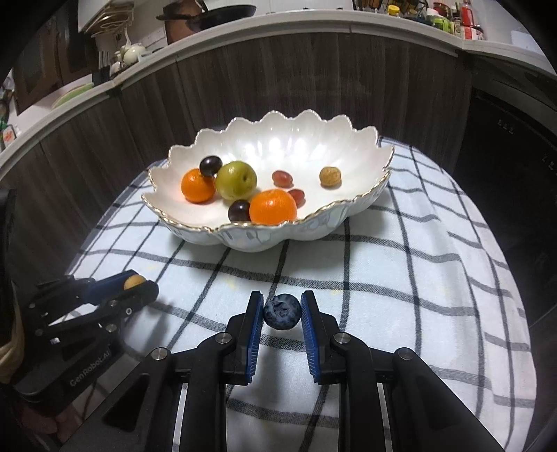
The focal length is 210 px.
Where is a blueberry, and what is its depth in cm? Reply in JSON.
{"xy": [282, 315], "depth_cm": 11.0}
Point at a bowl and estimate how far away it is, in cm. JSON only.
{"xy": [313, 226], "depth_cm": 14.6}
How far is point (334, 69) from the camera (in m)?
0.48
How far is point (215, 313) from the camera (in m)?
0.16
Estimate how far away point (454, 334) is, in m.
0.11
